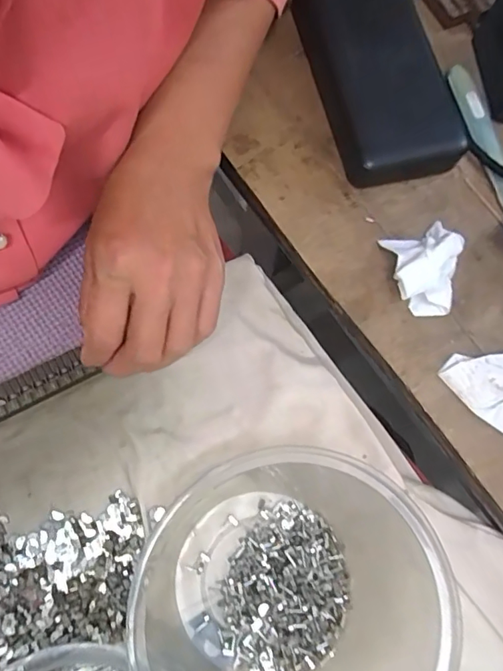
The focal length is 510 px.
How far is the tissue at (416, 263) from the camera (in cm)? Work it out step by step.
Edges: (436, 221), (436, 316)
True size ≈ 5.7 cm
Size in the image = 316 − 221 = 95 px
Depth = focal length × true size / size in the image = 510 × 5.7 / 95 = 30.6 cm
